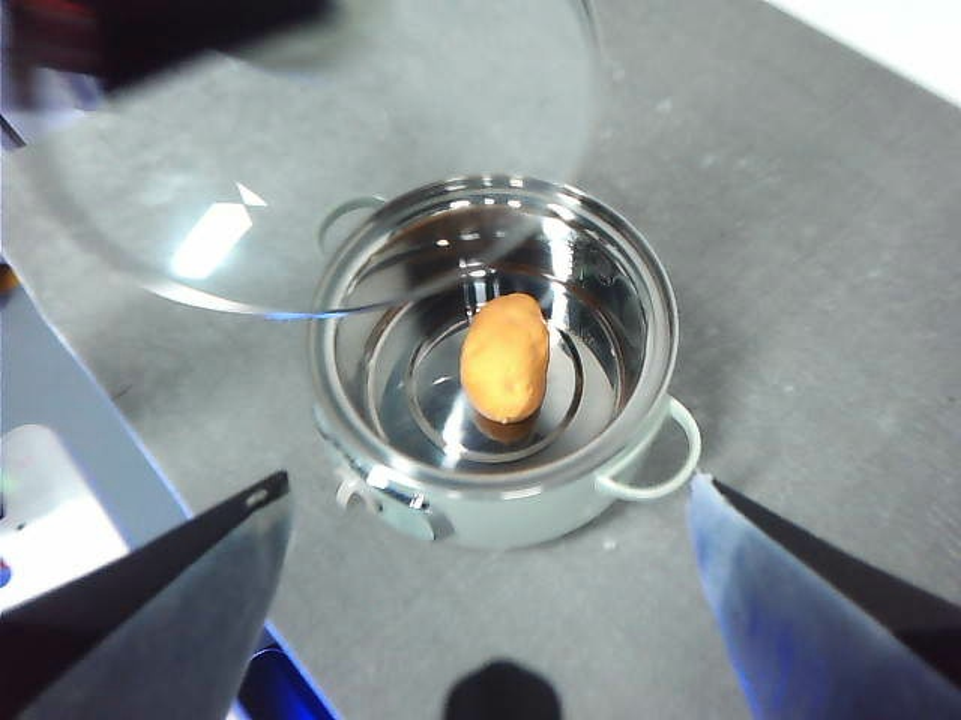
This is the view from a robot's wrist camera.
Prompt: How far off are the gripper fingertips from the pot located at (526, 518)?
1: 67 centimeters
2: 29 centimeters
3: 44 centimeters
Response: 2

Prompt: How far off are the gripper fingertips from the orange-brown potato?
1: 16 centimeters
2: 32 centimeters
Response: 2

